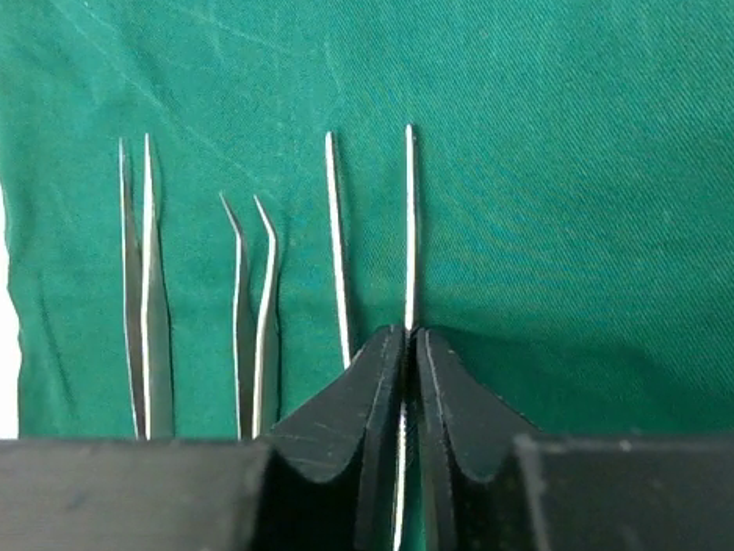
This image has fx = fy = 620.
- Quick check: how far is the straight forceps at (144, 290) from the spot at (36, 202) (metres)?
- Looks like 0.059 metres.
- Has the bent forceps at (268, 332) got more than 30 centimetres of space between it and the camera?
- no
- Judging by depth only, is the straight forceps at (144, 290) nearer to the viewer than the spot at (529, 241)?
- no
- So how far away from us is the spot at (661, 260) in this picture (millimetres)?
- About 119 millimetres from the camera.
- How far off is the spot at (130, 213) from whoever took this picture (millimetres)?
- Around 193 millimetres.
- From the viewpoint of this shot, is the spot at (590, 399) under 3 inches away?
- no
